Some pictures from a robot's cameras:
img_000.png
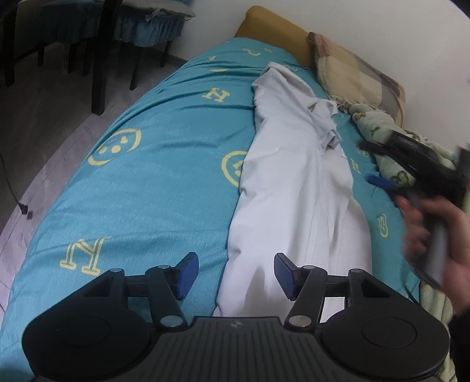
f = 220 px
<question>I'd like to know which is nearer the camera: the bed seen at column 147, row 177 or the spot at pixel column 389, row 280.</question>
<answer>The closer one is the bed seen at column 147, row 177.</answer>
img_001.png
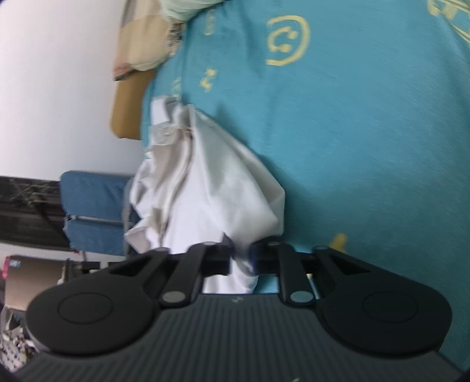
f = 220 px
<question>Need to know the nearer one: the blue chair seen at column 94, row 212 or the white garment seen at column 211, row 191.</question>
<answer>The white garment is closer to the camera.</answer>
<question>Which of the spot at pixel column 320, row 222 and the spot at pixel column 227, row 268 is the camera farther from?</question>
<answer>The spot at pixel column 320, row 222, I'd say.</answer>
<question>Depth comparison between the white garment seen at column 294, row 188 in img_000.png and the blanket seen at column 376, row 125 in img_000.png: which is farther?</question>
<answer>The blanket, I'd say.</answer>
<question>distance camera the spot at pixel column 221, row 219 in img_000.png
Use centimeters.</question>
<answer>It's 23.6 cm away.</answer>
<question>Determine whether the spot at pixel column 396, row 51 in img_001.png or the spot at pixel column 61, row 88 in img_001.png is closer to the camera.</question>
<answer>The spot at pixel column 396, row 51 in img_001.png, I think.</answer>
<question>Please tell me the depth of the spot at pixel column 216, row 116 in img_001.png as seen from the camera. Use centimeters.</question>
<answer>About 29.4 cm from the camera.</answer>
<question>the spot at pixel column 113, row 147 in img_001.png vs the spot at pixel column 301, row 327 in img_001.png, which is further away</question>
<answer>The spot at pixel column 113, row 147 in img_001.png.</answer>
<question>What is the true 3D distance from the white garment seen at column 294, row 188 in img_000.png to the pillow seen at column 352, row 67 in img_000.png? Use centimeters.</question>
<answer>Just about 95.3 cm.</answer>
